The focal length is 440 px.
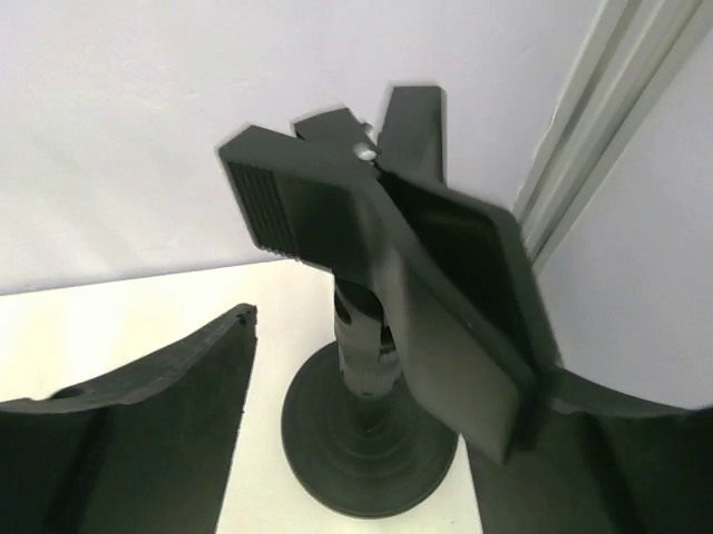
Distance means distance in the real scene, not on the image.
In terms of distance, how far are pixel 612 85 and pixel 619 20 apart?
0.028m

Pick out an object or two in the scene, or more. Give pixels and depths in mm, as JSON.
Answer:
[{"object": "round-base clip stand", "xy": [368, 445], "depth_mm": 251}]

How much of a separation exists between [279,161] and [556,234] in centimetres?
26.8

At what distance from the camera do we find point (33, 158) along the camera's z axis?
0.228 metres

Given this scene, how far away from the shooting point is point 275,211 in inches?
3.50

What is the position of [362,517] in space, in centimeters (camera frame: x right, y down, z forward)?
(0.2, 14.1, 24.3)

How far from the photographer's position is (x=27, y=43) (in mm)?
179

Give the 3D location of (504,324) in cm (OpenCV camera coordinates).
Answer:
(2.0, 0.8, 6.1)

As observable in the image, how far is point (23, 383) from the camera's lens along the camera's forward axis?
0.289 metres

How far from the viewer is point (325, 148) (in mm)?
83

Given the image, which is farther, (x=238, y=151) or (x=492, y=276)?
(x=238, y=151)

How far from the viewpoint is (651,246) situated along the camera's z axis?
221 millimetres

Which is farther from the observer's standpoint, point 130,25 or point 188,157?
point 188,157

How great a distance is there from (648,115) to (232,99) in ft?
0.672

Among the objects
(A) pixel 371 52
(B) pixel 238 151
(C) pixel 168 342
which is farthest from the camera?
(C) pixel 168 342

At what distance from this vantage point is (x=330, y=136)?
9.4 cm

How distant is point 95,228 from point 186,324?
8.7cm

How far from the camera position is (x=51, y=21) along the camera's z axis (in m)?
0.174
